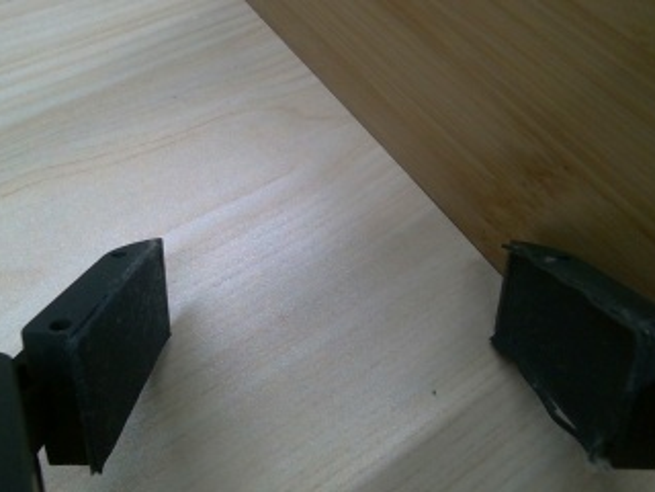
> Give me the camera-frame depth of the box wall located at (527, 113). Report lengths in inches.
The depth is 4.8 in.
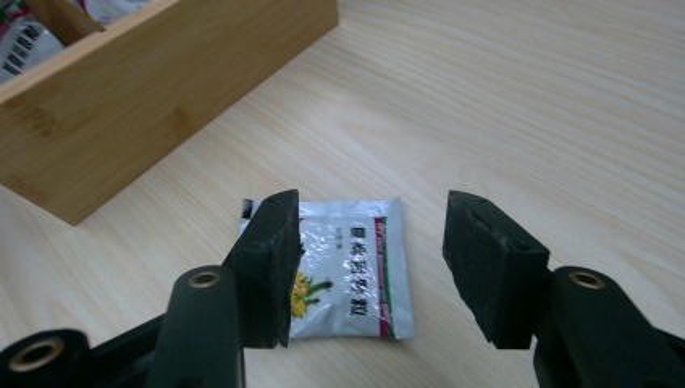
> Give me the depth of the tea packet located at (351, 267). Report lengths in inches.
The depth is 6.3 in.
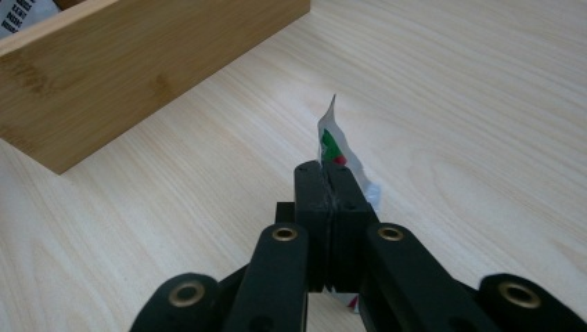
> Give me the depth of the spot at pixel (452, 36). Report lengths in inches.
The depth is 9.4 in.
